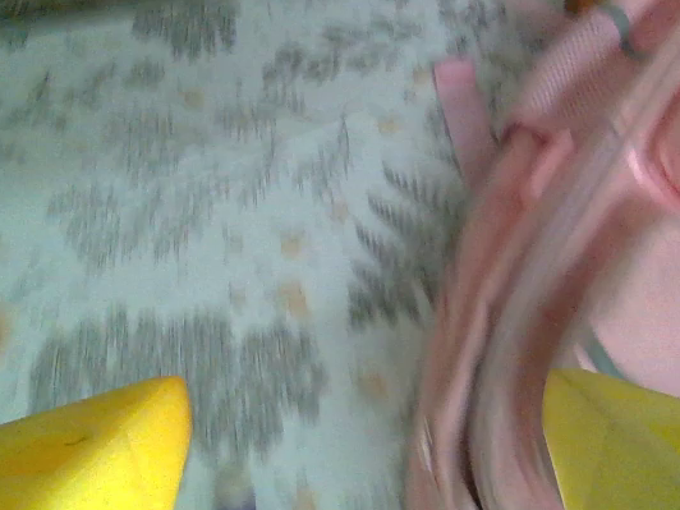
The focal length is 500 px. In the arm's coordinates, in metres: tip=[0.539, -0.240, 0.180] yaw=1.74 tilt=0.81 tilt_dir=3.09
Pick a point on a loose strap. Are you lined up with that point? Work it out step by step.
Loose strap: pixel (462, 125)
Going straight down, the gripper lands at: (293, 391)
Error right in the picture: about 0.094 m
Error up in the picture: about 0.149 m
Picture right, in the arm's axes = (cos(yaw), sin(yaw)) = (cos(1.74), sin(1.74)) = (-0.168, 0.986)
Picture up, in the arm's axes = (-sin(yaw), cos(yaw)) = (-0.986, -0.168)
Move = error right * picture right + error up * picture up = 0.094 * (-0.168, 0.986) + 0.149 * (-0.986, -0.168) = (-0.163, 0.068) m
Target = tip + move = (0.539, -0.240) + (-0.163, 0.068) = (0.376, -0.172) m
Length of the move = sqrt((-0.163)^2 + 0.068^2) = 0.177 m
Lined up (within 0.02 m)? 0.177 >= 0.02, so no
